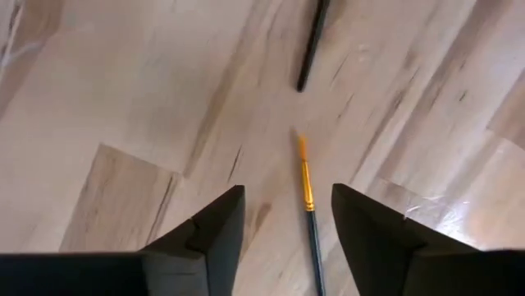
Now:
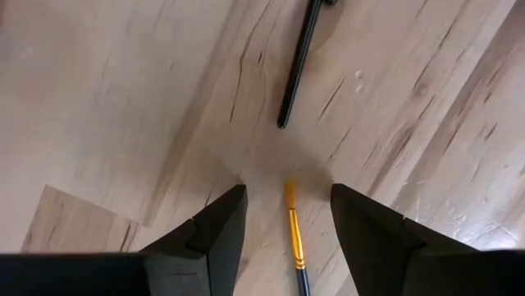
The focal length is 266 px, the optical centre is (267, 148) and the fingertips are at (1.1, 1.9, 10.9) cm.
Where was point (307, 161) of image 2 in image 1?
[320, 119]
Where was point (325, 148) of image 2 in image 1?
[334, 109]
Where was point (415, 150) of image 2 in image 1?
[405, 111]
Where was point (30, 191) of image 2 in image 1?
[86, 148]
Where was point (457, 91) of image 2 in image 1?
[438, 62]
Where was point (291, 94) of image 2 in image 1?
[308, 63]
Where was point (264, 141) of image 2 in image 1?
[286, 102]
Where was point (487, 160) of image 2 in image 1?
[460, 119]
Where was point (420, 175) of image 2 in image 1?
[408, 132]
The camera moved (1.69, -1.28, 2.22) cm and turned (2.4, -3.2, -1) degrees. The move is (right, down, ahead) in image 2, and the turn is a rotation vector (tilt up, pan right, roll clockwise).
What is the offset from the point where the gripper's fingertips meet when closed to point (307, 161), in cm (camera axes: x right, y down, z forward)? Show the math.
In image 1: (320, 119)
Lens distortion: small
Without the rotation = (320, 119) rotated by (-2.4, 3.2, 1) degrees = (336, 131)
Shift in y = 131 − 161 = -30 px
Pixels from centre = 131 − 148 = -17 px
Depth = (focal length × move down − pixels from centre × move ahead) / shift = (266 × (-1.28) − (-17) × 2.22) / (-30) = (-340.48 − (-37.74)) / (-30) = -302.74 / (-30) = 10.1 cm
Right of the camera = (x − centre x) × depth / focal length = (307 − 267) × 10.1 / 266 = 1.5 cm
Down from the camera = (y − centre y) × depth / focal length = (161 − 148) × 10.1 / 266 = 0.5 cm
Offset = (right, down, depth) − fingertips = (1.5, 0.5, 10.1) − (1.1, 1.9, 10.9) = (0.4, -1.4, -0.8) cm
Between the fingers? maybe
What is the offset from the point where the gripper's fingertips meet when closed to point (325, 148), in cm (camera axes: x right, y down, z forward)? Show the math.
In image 1: (334, 109)
Lens distortion: small
Without the rotation = (334, 109) rotated by (-2.4, 3.2, 1) degrees = (350, 121)
Shift in y = 121 − 148 = -27 px
Pixels from centre = 121 − 148 = -27 px
Depth = (focal length × move down − pixels from centre × move ahead) / shift = (266 × (-1.28) − (-27) × 2.22) / (-27) = (-340.48 − (-59.94)) / (-27) = -280.54 / (-27) = 10.4 cm
Right of the camera = (x − centre x) × depth / focal length = (325 − 267) × 10.4 / 266 = 2.3 cm
Down from the camera = (y − centre y) × depth / focal length = (148 − 148) × 10.4 / 266 = 0.0 cm
Offset = (right, down, depth) − fingertips = (2.3, 0.0, 10.4) − (1.1, 1.9, 10.9) = (1.2, -1.9, -0.5) cm
Between the fingers? no
